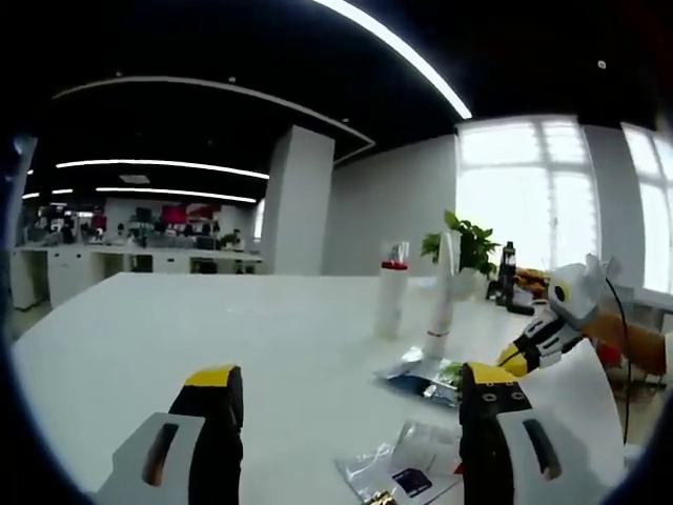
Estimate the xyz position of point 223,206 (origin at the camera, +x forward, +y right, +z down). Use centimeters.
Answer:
(434.4, -277.1, -131.4)

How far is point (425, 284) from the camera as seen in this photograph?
3.815 feet

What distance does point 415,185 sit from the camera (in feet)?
8.640

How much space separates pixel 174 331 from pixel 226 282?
41.4 centimetres

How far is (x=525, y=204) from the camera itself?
64.43 inches

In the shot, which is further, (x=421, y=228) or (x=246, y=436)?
(x=421, y=228)

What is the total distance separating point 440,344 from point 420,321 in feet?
0.613

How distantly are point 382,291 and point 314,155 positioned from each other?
294.4 centimetres

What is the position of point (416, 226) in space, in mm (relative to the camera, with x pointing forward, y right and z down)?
(2602, 858, -469)

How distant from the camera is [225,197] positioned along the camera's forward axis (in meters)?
4.392

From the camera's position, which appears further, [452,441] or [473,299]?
[473,299]

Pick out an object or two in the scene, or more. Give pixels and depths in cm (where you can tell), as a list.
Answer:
- clear sachet [405, 473]
- dark bottle [509, 274]: 66.6 cm
- white pillar [297, 200]: 270.6 cm
- white tube [442, 301]: 29.6 cm
- potted plant [466, 247]: 84.8 cm
- red band [394, 266]

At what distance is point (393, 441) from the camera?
0.426ft

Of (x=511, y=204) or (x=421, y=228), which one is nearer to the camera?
(x=511, y=204)

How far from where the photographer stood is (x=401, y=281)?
361 mm

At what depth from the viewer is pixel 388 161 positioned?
299.8 cm

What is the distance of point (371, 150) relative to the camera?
10.623ft

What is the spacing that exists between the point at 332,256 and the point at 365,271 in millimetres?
790
